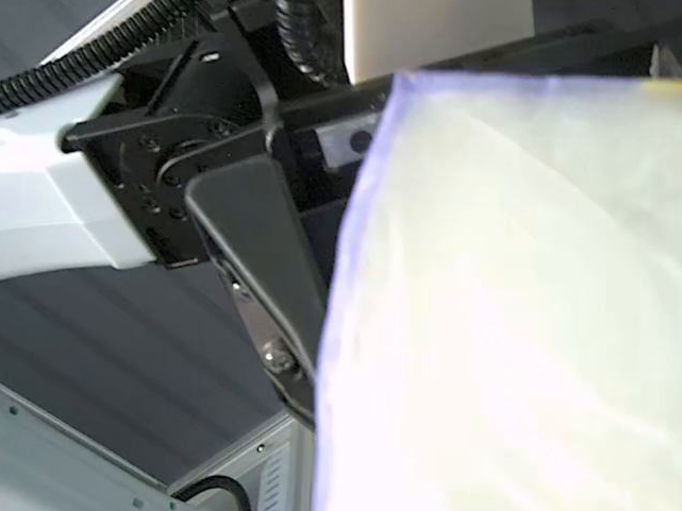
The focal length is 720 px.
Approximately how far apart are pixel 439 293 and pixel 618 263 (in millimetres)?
15

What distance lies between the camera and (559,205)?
6.1 cm

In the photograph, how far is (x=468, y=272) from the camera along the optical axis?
6.1 cm

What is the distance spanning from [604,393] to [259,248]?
4.47 inches

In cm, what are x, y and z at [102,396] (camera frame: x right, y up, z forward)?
(-22.2, -13.7, 82.6)

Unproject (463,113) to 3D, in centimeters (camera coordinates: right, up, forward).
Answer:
(1.2, 1.2, 6.8)

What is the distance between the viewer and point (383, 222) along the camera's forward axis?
0.219 ft

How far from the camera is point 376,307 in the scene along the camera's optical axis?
0.210 ft

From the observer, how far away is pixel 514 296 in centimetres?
5.9

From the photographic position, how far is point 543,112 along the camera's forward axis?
0.066m

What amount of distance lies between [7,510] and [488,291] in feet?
1.486

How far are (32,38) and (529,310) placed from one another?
0.642 m

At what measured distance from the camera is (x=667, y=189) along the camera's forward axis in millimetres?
58

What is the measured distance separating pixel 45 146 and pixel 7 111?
4.0cm

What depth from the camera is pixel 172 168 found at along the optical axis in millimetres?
267

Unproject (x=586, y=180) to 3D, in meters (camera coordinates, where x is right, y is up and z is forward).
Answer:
(0.021, 0.006, 0.061)

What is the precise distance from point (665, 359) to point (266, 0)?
201 mm

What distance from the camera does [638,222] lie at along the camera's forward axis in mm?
58
